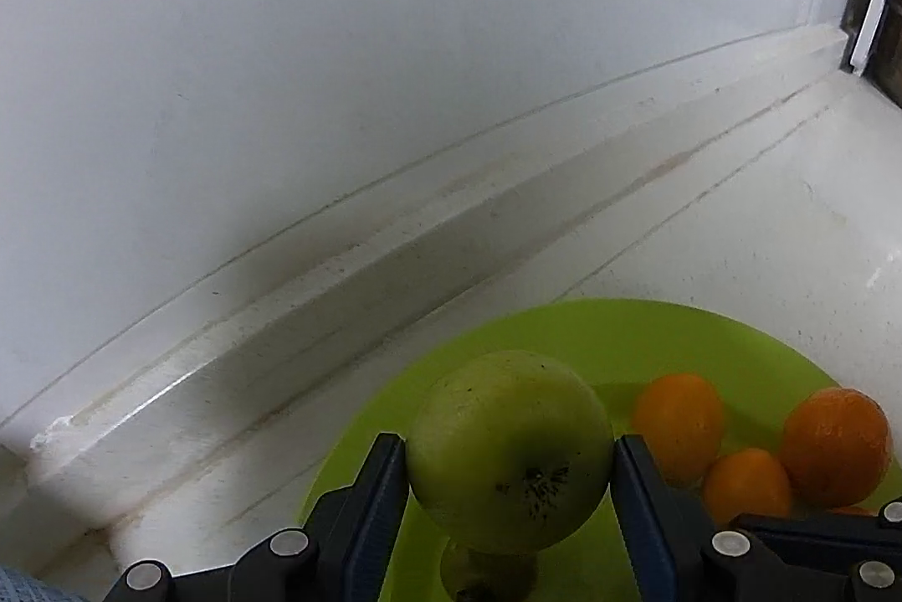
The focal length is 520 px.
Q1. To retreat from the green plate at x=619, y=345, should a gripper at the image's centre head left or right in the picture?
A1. Left.

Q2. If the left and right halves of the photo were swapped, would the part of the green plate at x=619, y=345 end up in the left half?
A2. Yes.

